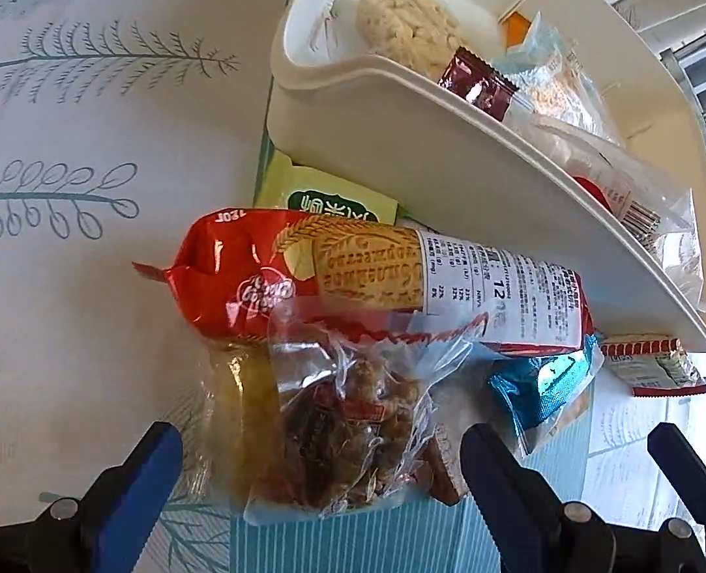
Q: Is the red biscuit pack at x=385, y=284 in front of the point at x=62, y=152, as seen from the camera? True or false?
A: true
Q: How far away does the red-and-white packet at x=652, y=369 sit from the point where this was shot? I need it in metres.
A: Looks like 0.207 m.
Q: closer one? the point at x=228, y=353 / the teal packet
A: That's the point at x=228, y=353.
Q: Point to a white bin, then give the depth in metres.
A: x=424, y=154, 0.137 m
